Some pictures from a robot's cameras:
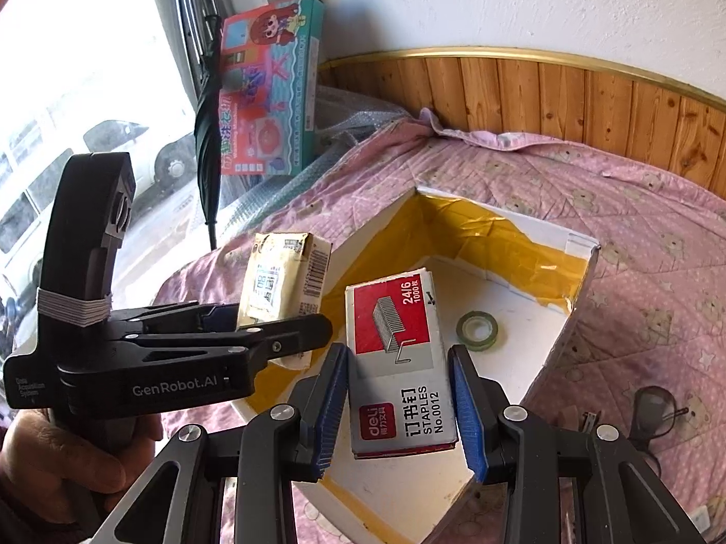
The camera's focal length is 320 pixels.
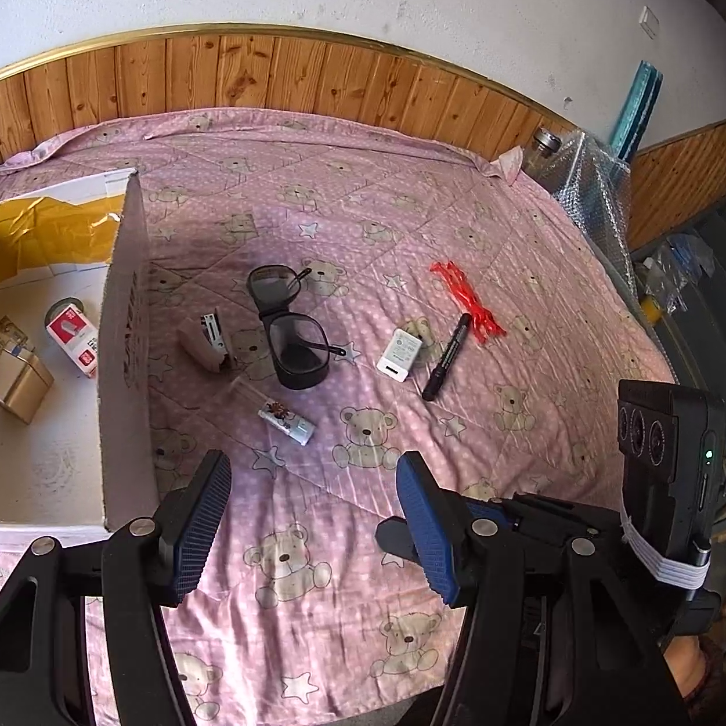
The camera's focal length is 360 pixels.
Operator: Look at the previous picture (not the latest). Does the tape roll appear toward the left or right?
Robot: right
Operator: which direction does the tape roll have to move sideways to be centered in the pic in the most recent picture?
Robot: right
